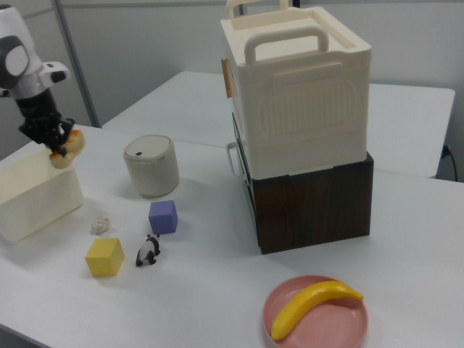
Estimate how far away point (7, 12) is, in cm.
82.8
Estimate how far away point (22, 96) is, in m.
0.913
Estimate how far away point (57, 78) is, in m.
0.946
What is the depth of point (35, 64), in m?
0.904
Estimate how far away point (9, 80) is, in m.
0.810
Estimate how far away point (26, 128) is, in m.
1.014
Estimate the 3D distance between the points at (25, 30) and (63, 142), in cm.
26.1
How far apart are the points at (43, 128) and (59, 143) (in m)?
0.048
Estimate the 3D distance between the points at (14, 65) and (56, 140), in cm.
24.0
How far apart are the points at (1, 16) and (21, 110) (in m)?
0.207
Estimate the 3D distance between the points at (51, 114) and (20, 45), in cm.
18.4
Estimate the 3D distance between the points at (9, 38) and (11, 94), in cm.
13.9
